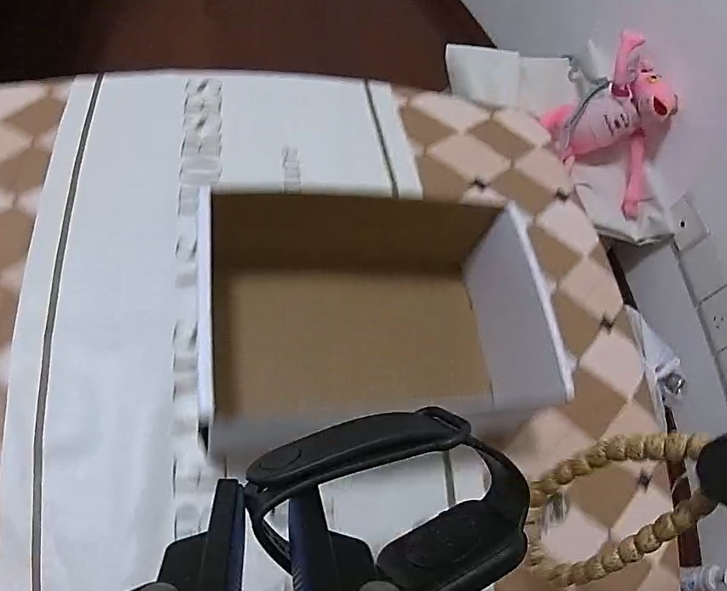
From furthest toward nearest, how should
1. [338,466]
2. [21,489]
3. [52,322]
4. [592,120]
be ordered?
1. [592,120]
2. [52,322]
3. [21,489]
4. [338,466]

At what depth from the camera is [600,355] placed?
36.1cm

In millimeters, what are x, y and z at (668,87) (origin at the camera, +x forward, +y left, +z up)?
(750, -546, 369)

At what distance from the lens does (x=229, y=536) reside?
9.2 centimetres

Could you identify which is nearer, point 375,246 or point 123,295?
point 123,295

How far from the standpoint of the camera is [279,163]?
36.4cm

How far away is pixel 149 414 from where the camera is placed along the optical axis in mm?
253

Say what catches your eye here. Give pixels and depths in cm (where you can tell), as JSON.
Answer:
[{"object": "black wristband", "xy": [387, 452], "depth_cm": 13.0}, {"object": "open cardboard box", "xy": [344, 324], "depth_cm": 31.0}, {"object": "bracelet", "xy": [600, 520]}, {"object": "pink plush toy", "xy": [626, 119], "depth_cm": 80.7}, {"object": "white cloth strip", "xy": [106, 324], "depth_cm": 27.0}]

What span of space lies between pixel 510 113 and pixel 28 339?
0.45 meters

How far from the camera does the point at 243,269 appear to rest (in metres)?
0.31

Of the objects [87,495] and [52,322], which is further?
[52,322]

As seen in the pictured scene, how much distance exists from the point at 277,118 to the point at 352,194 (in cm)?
15.1

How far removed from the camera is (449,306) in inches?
13.27

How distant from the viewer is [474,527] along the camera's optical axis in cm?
13.0

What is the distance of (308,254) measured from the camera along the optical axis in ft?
1.03

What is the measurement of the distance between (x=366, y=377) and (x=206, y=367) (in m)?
0.12

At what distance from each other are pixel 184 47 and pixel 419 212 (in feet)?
3.46

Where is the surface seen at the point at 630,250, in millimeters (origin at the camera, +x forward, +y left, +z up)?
(937, -530, 100)
